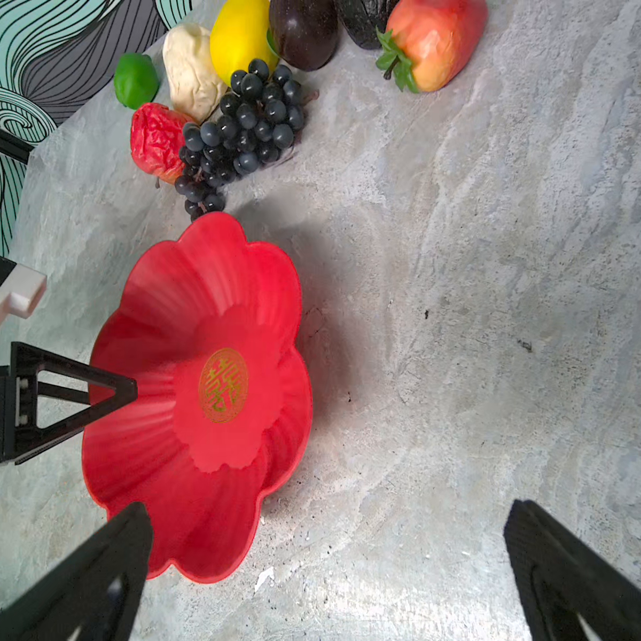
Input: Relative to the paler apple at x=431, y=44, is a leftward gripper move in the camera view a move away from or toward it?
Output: Away from.
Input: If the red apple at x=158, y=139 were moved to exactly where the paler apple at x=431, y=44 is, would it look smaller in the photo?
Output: No.
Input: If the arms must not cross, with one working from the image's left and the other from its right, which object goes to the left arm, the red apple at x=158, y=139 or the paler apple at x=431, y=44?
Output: The red apple.
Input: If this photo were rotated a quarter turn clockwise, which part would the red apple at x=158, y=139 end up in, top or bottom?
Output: Top.
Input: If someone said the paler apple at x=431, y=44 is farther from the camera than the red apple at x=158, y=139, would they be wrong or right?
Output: Wrong.
